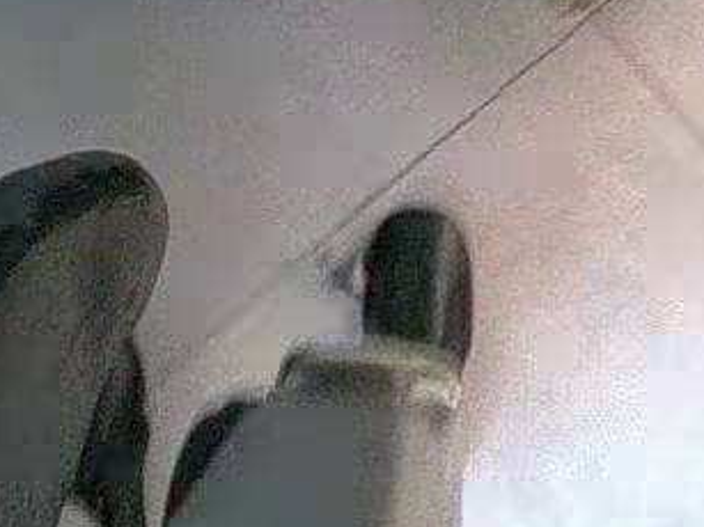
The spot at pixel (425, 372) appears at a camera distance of 35 cm.
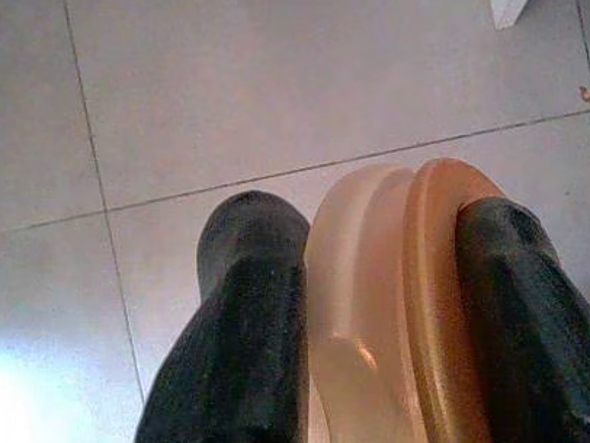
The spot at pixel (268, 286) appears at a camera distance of 7 cm.
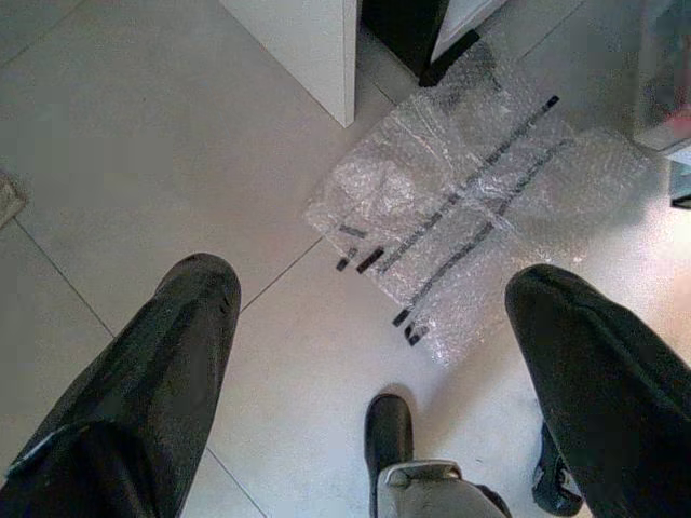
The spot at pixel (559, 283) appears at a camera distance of 9 cm.
